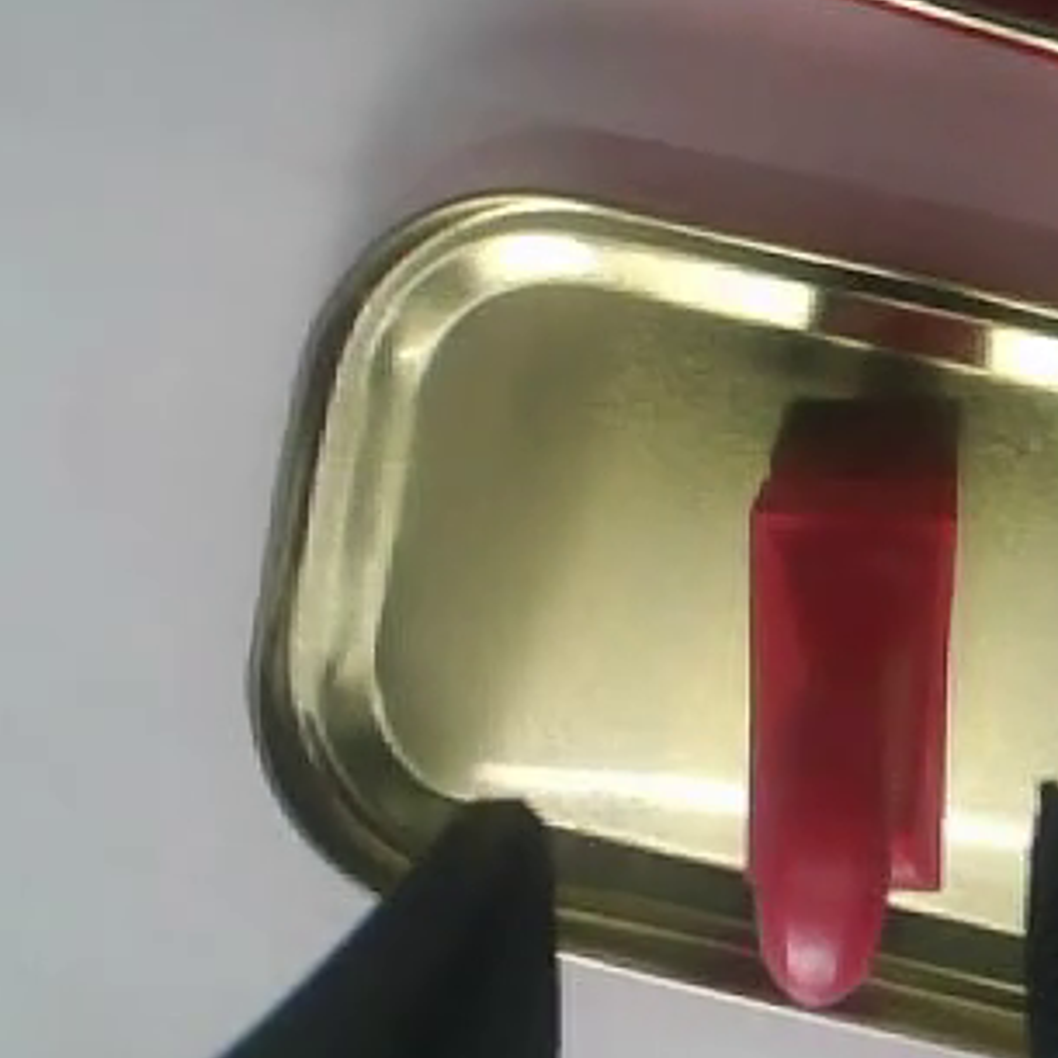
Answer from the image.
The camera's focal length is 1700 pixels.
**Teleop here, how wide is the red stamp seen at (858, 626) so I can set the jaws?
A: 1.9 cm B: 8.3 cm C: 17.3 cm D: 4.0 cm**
A: 1.9 cm

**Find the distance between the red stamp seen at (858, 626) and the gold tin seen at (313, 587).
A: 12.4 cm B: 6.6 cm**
B: 6.6 cm

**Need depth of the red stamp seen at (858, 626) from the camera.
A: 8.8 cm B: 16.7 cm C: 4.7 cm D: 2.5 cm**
B: 16.7 cm

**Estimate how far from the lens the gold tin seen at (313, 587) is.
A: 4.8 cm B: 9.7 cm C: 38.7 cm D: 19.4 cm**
D: 19.4 cm

